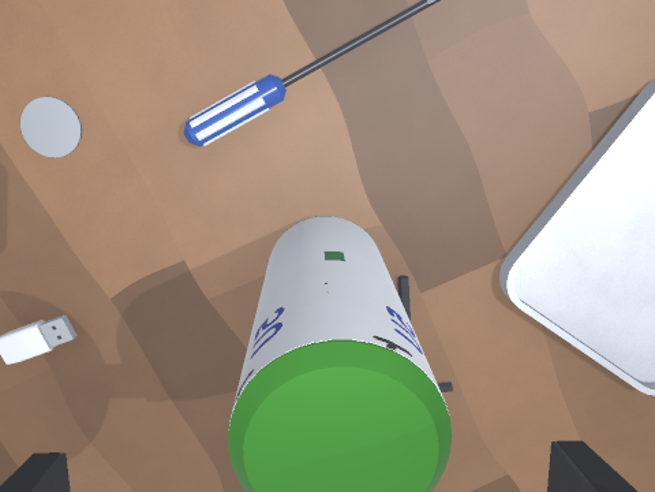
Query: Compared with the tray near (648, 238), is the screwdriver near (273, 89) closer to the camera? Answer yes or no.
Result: Yes
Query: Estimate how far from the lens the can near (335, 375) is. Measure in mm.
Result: 116 mm
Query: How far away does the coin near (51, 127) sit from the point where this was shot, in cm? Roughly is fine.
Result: 23 cm
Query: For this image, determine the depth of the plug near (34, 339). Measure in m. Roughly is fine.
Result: 0.25 m
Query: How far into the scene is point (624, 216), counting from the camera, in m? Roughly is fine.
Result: 0.25 m
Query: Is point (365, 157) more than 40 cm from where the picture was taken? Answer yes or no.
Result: No
